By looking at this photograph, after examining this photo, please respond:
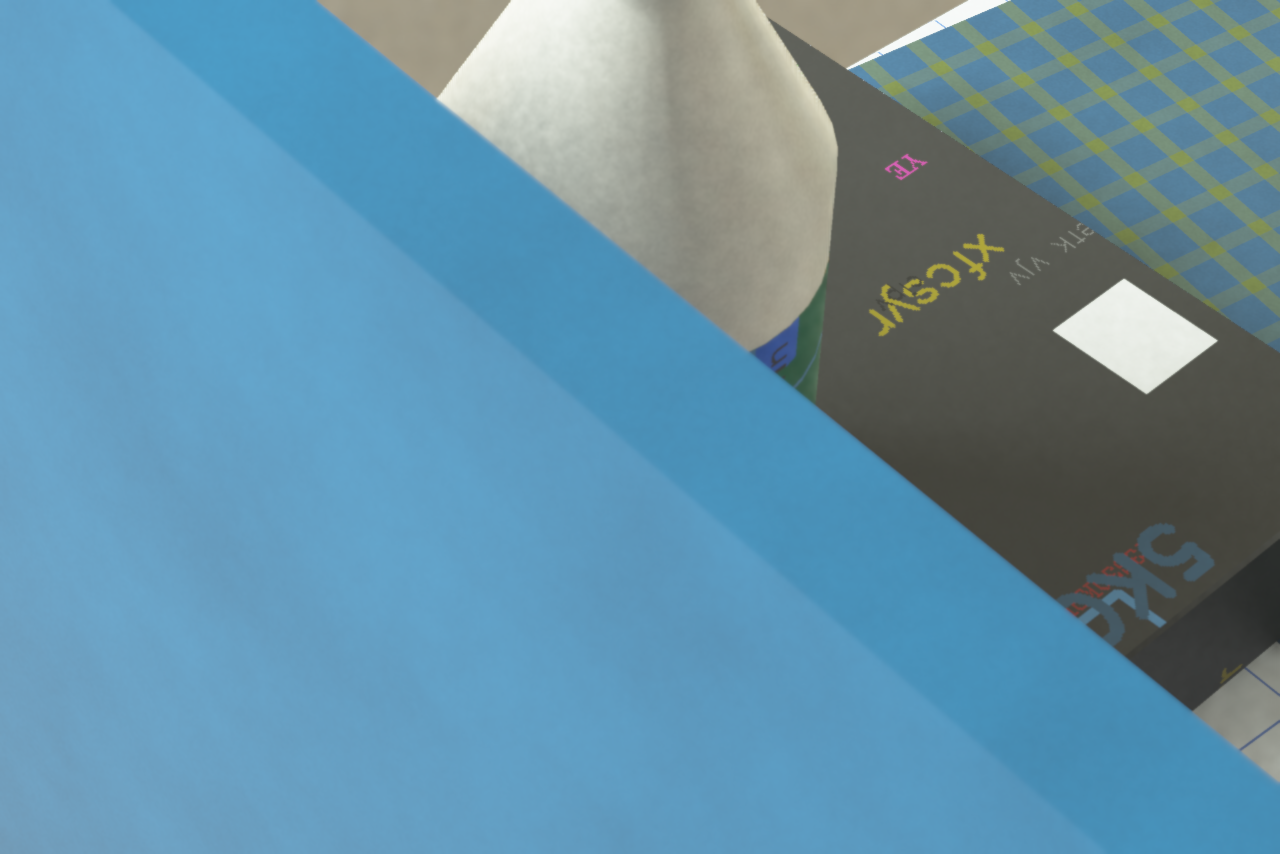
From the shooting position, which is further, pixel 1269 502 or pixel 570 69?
pixel 1269 502

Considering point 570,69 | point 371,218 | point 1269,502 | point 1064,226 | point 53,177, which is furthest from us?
point 1064,226

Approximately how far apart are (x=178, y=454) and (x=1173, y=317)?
271 mm

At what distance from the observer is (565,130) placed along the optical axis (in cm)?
56.2

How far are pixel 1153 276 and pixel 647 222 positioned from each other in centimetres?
18.3

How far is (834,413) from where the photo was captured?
688mm

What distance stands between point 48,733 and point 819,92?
23.9 cm

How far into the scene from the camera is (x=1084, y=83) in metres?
0.816

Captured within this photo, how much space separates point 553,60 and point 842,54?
0.873m

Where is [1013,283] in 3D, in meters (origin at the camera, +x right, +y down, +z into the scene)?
(0.074, -0.028, 0.715)

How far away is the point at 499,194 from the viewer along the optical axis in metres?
0.425

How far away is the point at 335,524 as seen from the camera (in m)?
0.468

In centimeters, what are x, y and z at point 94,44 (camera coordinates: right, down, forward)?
(-6.9, -4.8, 45.7)

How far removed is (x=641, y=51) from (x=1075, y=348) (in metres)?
0.174

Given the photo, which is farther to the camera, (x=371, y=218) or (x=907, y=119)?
(x=907, y=119)

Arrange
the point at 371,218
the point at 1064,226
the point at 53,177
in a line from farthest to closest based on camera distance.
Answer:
the point at 1064,226, the point at 53,177, the point at 371,218

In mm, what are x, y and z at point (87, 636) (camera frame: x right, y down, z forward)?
(-86, 32, 561)

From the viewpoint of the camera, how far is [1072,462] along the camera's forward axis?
26.82 inches

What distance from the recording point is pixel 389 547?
45.9cm

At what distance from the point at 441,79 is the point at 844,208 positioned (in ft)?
1.802

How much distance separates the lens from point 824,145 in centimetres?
58.6

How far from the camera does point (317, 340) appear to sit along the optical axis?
0.447m
